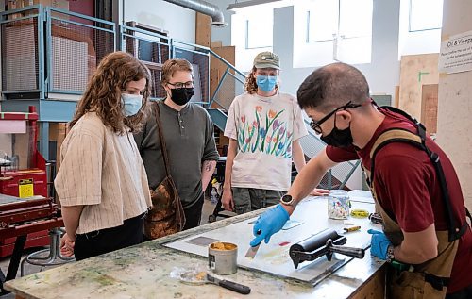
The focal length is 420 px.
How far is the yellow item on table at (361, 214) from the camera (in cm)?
180.7
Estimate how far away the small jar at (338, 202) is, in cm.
175.0
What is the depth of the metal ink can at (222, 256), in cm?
111.6
